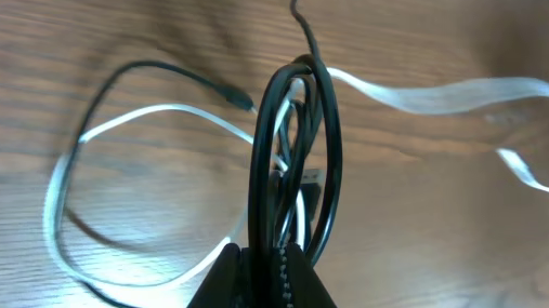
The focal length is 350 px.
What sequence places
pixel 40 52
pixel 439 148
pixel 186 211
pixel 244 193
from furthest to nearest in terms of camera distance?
pixel 439 148, pixel 244 193, pixel 186 211, pixel 40 52

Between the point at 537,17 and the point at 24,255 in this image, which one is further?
the point at 537,17

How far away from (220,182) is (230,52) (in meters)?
0.100

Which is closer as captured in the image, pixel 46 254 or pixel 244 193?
pixel 46 254

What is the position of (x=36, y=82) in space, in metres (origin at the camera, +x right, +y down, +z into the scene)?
(-0.147, -0.044, 0.209)

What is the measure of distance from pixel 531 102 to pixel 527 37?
8.1 centimetres

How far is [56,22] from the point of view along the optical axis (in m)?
0.209

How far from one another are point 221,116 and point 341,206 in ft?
0.473

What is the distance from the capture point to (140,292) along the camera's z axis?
0.845 feet

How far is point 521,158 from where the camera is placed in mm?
453

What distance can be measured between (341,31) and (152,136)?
18.3 centimetres

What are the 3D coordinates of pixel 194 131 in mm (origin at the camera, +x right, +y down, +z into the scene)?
(-59, -17, 259)

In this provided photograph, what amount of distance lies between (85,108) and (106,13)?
64 millimetres

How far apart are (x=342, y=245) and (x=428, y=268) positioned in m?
0.129

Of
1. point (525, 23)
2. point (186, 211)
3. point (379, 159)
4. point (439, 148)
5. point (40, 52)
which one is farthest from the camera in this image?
point (525, 23)

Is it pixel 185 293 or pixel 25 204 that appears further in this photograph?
pixel 185 293

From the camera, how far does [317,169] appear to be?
312 mm

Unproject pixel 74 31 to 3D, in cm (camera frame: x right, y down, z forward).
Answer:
(-12.7, -7.7, 21.4)

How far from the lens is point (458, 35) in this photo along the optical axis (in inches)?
14.67

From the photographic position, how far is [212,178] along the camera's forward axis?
0.270 metres

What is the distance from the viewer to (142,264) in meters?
0.255

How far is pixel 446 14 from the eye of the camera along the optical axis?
36.1 centimetres

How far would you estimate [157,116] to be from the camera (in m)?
0.245
